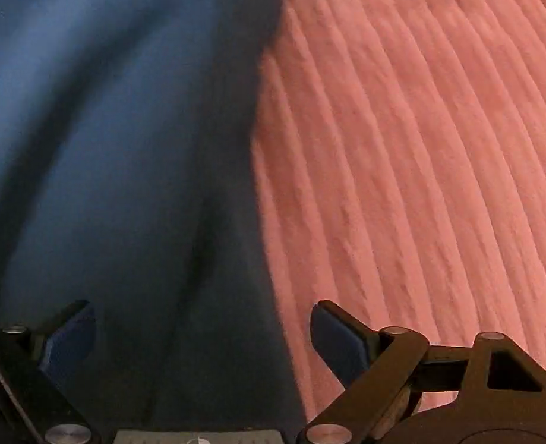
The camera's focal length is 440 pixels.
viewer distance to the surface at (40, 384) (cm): 7
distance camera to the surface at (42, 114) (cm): 19
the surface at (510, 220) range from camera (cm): 15
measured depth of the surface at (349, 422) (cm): 7
